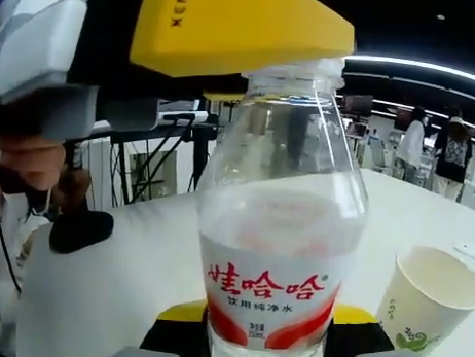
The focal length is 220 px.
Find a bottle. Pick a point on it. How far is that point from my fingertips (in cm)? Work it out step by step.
Where the fingertips would meet: pixel (282, 298), depth ~ 12.8 cm
Bottle: pixel (283, 197), depth ~ 5.7 cm
Ahead = object depth - fingertip depth = 5.7 - 12.8 = -7.1 cm
Right of the fingertips ~ -0.6 cm
Down from the fingertips ~ -5.9 cm
Distance = sqrt(ahead**2 + right**2 + down**2) = sqrt((-7.1)**2 + (-0.6)**2 + (-5.9)**2) = 9.3 cm
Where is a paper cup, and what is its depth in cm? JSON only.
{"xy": [434, 291], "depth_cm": 11.2}
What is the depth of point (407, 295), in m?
0.094
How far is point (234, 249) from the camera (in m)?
0.061
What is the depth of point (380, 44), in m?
2.611
